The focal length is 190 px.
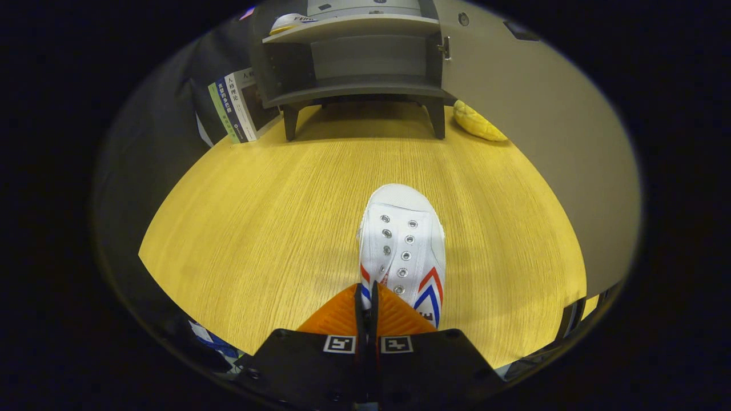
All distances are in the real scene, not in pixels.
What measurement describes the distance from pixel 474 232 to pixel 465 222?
0.017 meters

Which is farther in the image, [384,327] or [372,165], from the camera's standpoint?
[372,165]

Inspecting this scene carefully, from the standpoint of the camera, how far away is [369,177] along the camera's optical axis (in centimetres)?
25.7

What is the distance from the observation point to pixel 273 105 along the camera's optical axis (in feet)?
0.814

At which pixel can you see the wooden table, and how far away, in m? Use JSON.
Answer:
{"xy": [257, 217], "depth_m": 0.230}

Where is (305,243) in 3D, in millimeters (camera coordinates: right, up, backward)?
(-76, -40, -204)

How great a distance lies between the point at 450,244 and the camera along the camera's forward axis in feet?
0.622

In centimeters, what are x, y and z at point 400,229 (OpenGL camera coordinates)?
(2.4, -1.5, -14.7)

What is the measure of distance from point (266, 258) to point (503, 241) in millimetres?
285

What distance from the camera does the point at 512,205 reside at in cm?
21.0

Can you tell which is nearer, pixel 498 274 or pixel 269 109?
pixel 498 274

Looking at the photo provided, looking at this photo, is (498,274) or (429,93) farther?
(429,93)

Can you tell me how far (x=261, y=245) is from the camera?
0.203 m

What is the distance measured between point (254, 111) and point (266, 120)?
0.055m

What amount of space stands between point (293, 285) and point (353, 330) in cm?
12.1

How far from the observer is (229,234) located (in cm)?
21.2

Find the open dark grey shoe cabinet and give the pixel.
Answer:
(354, 62)

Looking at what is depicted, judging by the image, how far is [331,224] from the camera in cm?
21.7

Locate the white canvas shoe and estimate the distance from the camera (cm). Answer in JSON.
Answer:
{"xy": [403, 246], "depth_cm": 14.2}

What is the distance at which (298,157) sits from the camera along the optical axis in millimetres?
303
